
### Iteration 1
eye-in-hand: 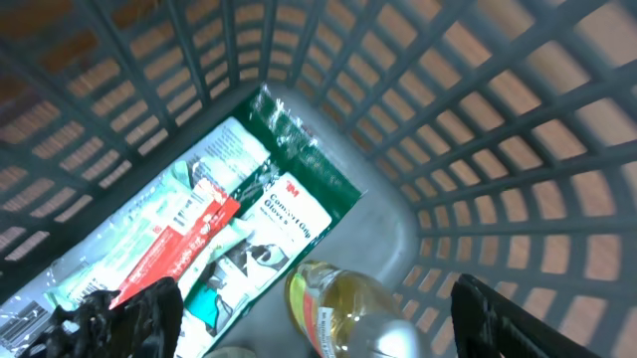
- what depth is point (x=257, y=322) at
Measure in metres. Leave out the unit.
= 0.265
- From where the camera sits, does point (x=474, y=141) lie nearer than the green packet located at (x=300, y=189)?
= Yes
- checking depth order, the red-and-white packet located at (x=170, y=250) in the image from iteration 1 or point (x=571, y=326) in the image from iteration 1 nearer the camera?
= point (x=571, y=326) in the image from iteration 1

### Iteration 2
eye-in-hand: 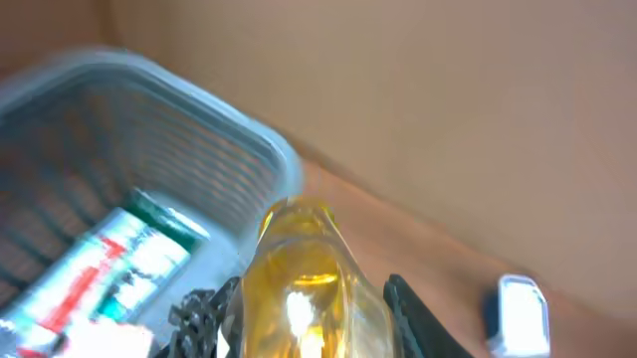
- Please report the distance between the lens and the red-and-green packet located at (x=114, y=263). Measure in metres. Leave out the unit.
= 0.447
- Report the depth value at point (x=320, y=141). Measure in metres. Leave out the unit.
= 0.678
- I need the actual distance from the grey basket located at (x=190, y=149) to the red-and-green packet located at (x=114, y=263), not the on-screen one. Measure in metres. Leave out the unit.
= 0.196
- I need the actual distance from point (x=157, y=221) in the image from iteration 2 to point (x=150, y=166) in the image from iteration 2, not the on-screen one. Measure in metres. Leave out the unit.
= 0.092
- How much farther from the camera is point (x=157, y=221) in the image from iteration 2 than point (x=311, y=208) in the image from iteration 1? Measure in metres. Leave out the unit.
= 0.242
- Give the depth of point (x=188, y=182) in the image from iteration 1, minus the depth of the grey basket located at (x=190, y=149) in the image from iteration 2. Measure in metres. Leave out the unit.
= -0.178
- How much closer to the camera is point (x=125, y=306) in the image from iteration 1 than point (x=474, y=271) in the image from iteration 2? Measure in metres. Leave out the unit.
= 0.611
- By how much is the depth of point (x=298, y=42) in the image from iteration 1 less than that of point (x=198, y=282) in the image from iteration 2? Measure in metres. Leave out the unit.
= 0.266
